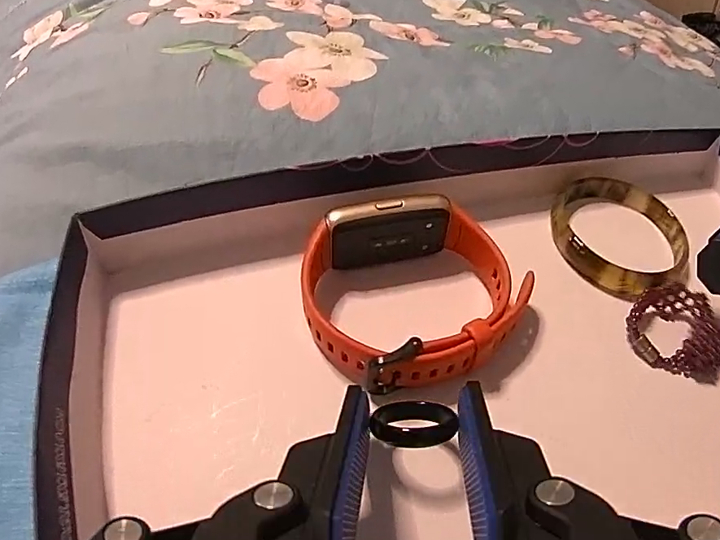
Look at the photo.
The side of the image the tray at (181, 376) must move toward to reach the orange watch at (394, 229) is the right.
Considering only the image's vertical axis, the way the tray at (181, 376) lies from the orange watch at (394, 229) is down.
